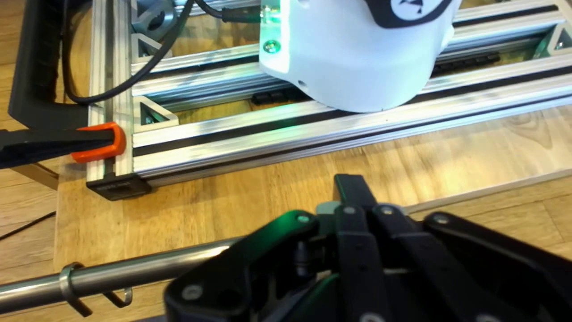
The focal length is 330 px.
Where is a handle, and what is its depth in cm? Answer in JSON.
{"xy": [133, 264], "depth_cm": 18.4}
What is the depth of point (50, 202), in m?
1.067
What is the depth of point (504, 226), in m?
1.066
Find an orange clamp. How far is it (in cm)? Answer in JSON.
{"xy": [104, 142], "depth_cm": 26.3}
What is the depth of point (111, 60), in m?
0.312
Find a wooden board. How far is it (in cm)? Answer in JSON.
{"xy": [214, 205], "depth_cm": 28.8}
